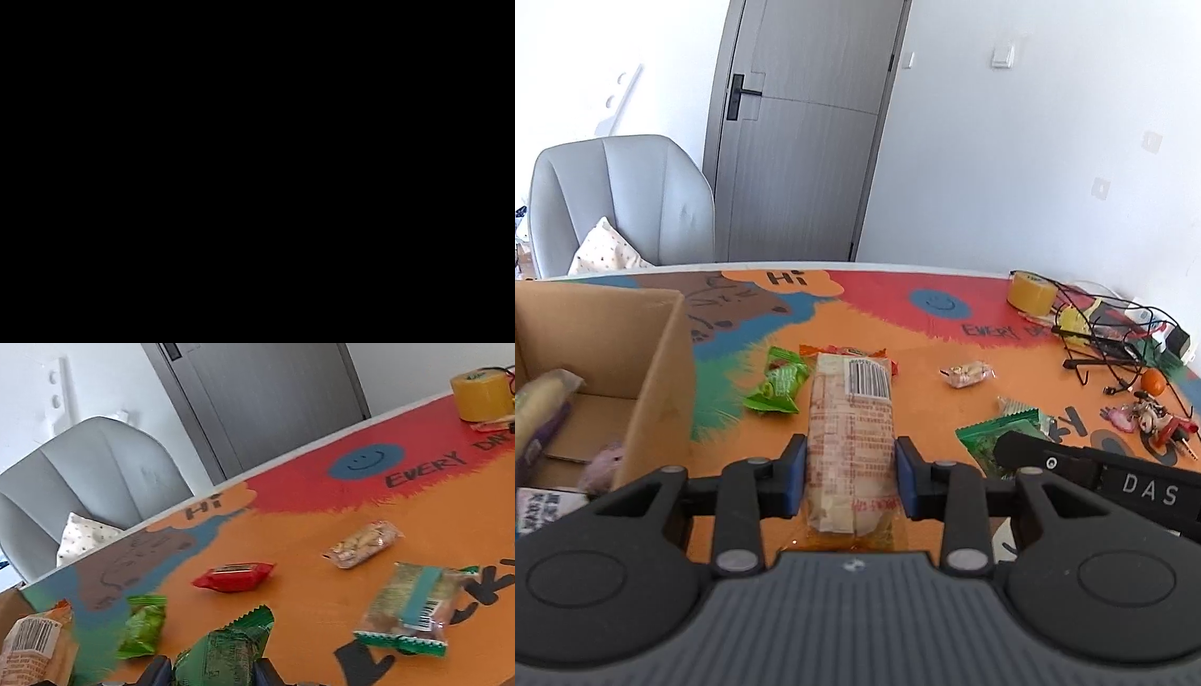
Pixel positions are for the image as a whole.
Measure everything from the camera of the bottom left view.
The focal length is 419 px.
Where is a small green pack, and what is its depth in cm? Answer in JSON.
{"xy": [144, 630], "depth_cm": 33.6}
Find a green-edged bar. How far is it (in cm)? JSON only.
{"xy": [413, 611], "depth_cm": 22.6}
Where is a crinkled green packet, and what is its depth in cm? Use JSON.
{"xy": [217, 672], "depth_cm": 13.1}
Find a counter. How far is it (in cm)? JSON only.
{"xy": [310, 599], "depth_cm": 31.2}
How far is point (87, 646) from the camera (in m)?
0.404
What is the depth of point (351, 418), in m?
1.941
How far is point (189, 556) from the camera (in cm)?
46.1
